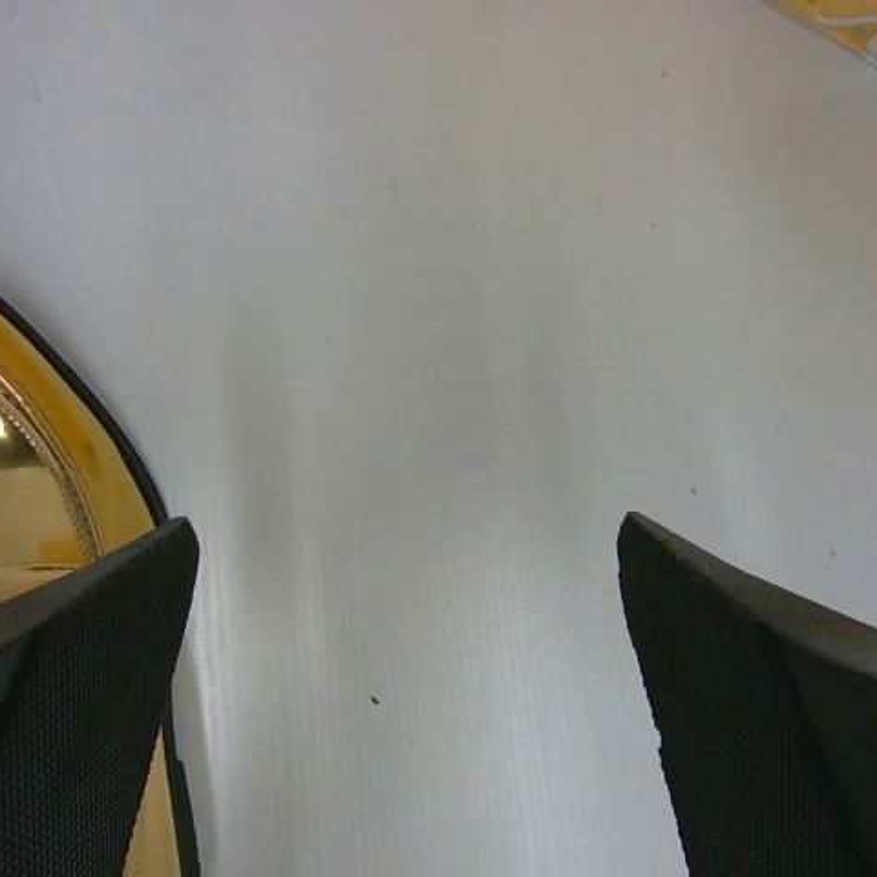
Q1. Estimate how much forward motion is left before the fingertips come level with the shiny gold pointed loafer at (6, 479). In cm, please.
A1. Roughly 7.1 cm

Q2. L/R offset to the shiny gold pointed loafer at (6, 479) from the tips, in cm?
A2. 14.2 cm left

